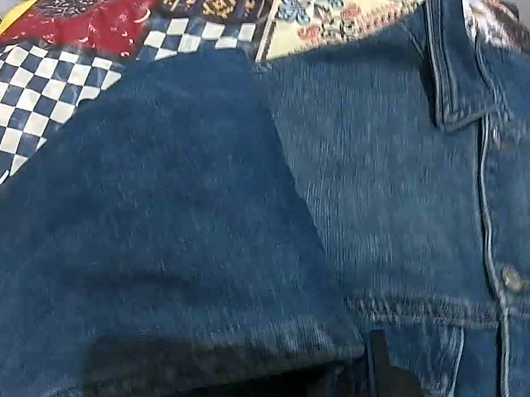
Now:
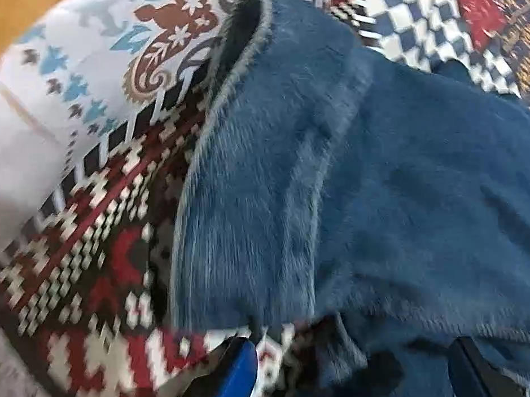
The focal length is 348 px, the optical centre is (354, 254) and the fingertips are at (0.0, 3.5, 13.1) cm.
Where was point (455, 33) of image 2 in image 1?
[80, 74]
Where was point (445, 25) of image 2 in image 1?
[68, 79]
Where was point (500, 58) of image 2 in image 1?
[171, 23]
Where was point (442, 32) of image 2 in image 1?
[70, 87]
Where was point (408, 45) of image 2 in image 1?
[31, 146]
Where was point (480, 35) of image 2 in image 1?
[134, 28]
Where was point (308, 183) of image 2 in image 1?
out of view
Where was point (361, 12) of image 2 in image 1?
out of view
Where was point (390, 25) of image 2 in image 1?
[8, 155]
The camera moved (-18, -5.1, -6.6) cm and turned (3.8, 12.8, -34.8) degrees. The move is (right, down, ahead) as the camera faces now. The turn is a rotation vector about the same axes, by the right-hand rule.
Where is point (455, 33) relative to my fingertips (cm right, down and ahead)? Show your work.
In image 1: (80, 74)
Lens distortion: too large to triangulate
Estimated depth: about 19.5 cm
Right of the camera: about 6.8 cm
Down from the camera: about -15.0 cm
Offset = (right, down, depth) - fingertips = (6.8, -15.0, 19.5) - (0.0, 3.5, 13.1) = (6.8, -18.5, 6.4) cm
Is that point where the fingertips would close? no
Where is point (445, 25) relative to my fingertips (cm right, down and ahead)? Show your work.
In image 1: (68, 79)
Lens distortion: too large to triangulate
Estimated depth: about 18.4 cm
Right of the camera: about 5.8 cm
Down from the camera: about -14.8 cm
Offset = (right, down, depth) - fingertips = (5.8, -14.8, 18.4) - (0.0, 3.5, 13.1) = (5.8, -18.3, 5.3) cm
Is that point where the fingertips would close? no
